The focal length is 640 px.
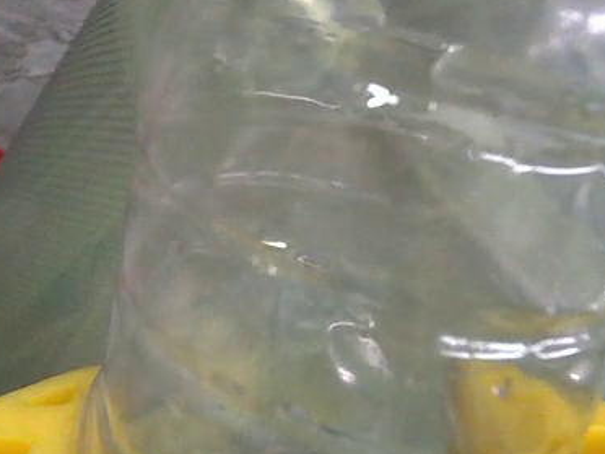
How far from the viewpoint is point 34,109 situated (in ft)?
0.87

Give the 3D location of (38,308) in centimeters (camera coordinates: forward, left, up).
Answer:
(24.7, 10.3, -3.2)

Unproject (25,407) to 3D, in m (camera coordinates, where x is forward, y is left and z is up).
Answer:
(0.078, 0.034, -0.022)

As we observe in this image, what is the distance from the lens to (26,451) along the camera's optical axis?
0.07 metres

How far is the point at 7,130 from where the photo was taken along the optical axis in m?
0.40

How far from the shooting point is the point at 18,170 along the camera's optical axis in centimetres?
25.4

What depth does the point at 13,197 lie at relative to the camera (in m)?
0.25

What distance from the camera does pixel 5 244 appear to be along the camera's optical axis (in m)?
0.26

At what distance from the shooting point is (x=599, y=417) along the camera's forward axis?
2.97 inches

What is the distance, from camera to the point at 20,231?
247 millimetres

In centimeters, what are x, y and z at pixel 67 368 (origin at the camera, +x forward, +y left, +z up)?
(24.7, 9.0, -5.4)

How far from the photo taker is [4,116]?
1.319 feet
